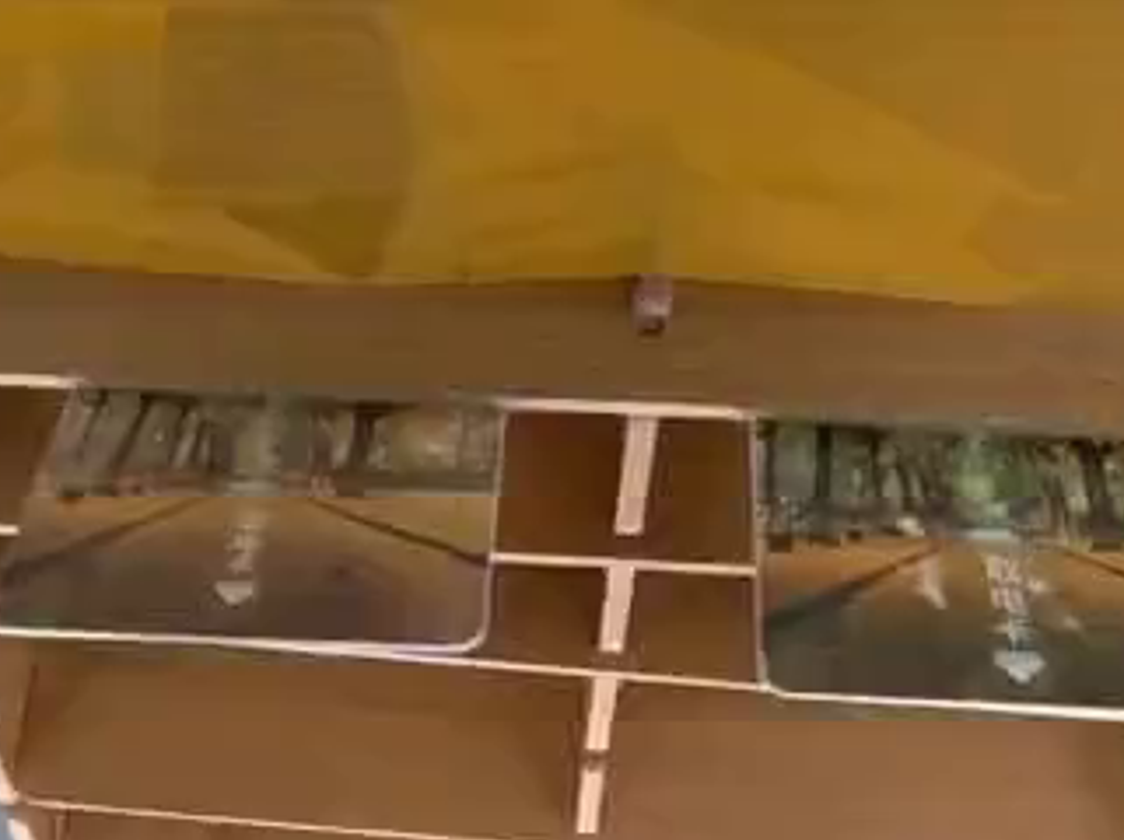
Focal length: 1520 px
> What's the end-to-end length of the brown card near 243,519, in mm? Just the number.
53
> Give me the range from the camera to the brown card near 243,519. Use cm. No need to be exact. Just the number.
17
